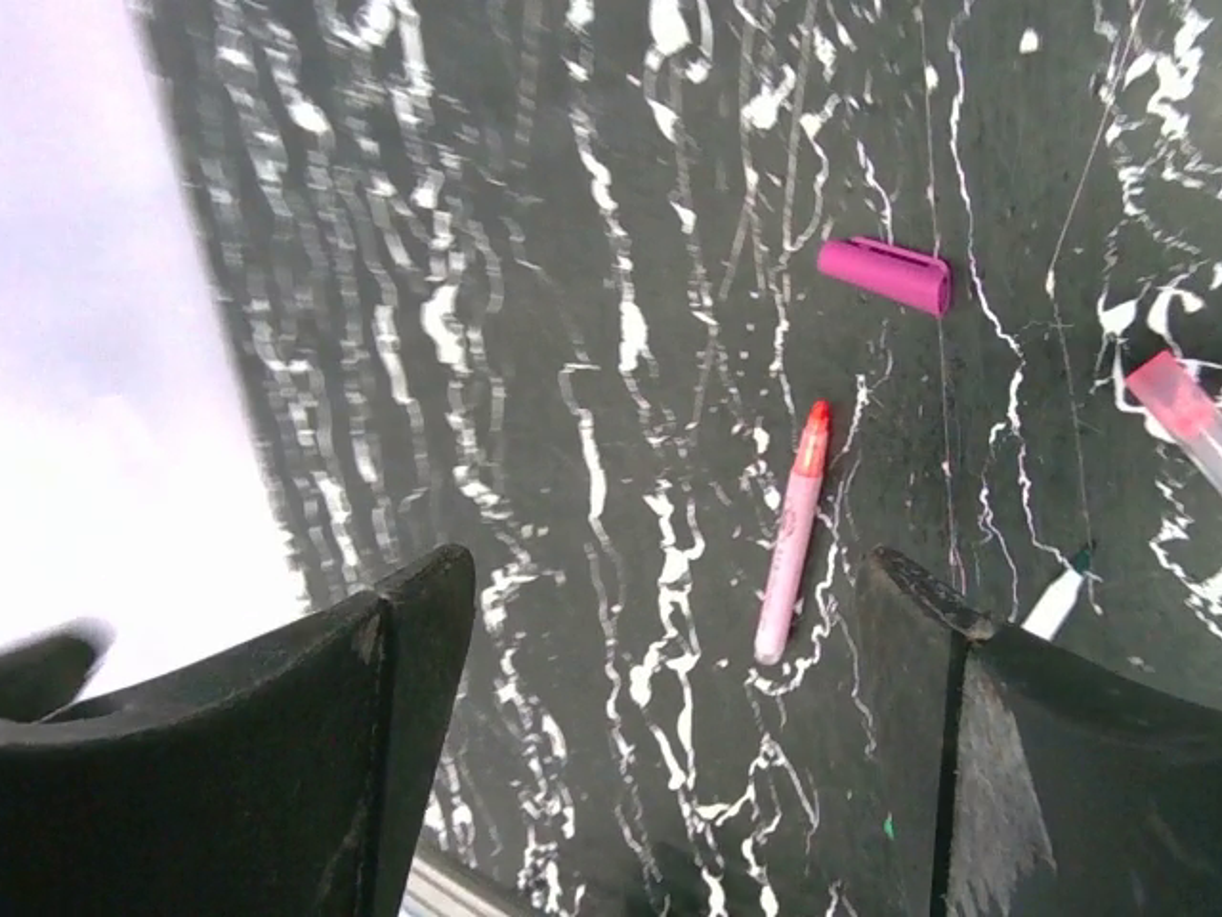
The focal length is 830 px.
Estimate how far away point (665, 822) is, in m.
0.40
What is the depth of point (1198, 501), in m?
0.21
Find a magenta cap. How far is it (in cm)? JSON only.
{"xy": [883, 276], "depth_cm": 24.1}
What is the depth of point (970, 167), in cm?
22.7
